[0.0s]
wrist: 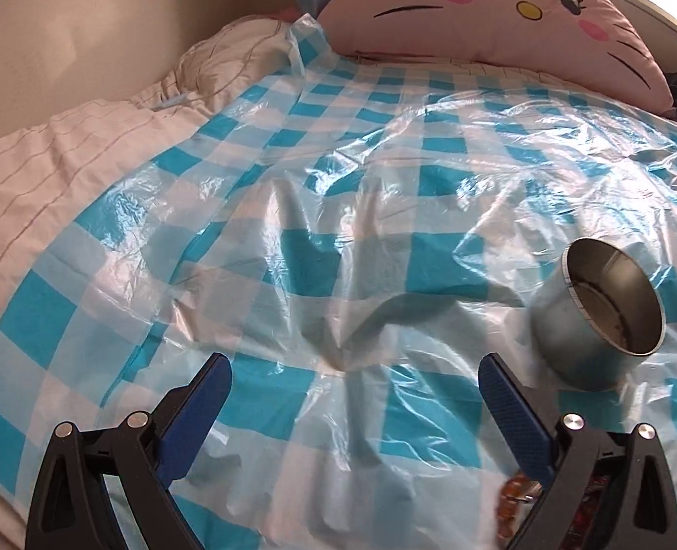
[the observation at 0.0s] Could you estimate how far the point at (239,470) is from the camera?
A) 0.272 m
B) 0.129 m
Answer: B
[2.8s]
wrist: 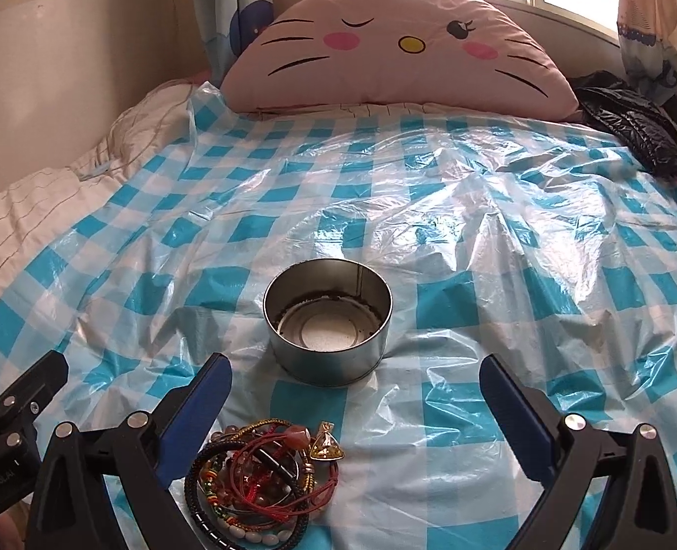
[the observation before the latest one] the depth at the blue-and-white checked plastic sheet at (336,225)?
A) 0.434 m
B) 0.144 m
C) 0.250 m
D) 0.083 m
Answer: C
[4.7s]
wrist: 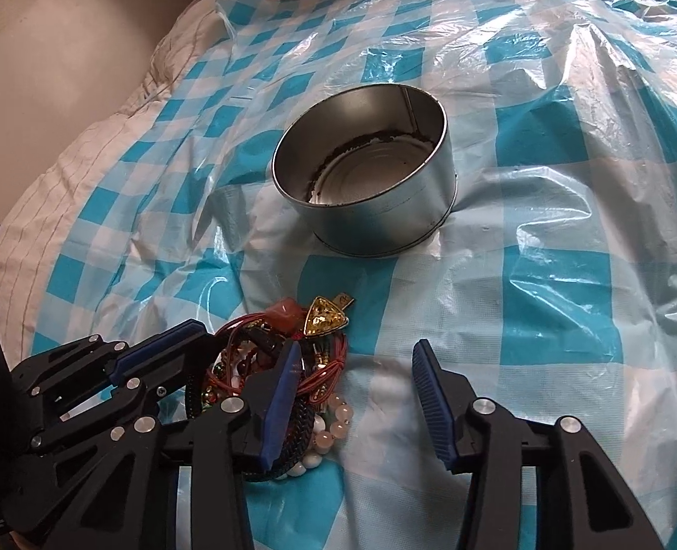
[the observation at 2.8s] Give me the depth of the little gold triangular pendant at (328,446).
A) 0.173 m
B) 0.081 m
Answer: A
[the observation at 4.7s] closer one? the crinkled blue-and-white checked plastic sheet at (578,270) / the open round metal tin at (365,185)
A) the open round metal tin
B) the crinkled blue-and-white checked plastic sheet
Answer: B
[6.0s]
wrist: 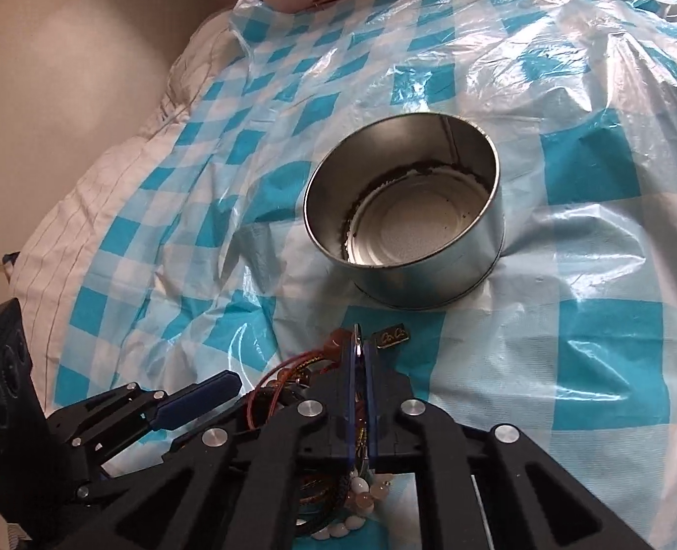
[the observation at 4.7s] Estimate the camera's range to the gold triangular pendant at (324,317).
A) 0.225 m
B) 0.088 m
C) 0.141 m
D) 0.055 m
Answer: C
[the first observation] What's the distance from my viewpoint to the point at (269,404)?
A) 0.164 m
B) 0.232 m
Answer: A
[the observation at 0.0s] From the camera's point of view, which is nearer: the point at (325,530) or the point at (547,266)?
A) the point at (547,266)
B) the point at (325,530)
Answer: B
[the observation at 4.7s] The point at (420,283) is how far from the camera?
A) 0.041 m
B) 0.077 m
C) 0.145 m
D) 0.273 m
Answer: C
